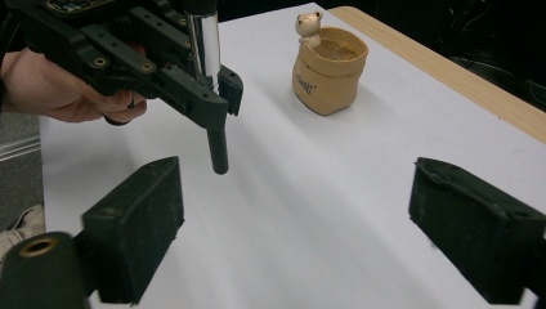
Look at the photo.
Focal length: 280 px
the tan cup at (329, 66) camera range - 11.4 in
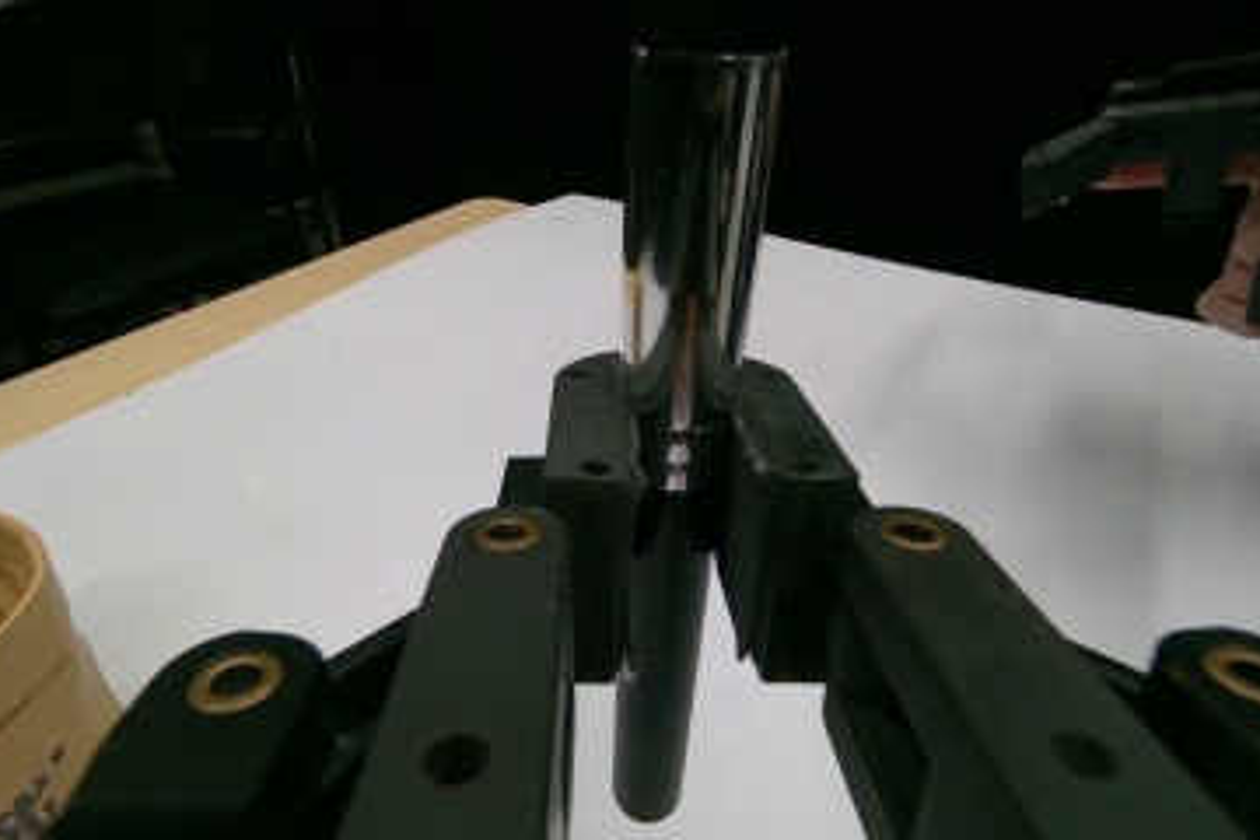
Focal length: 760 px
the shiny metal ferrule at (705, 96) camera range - 2.9 in
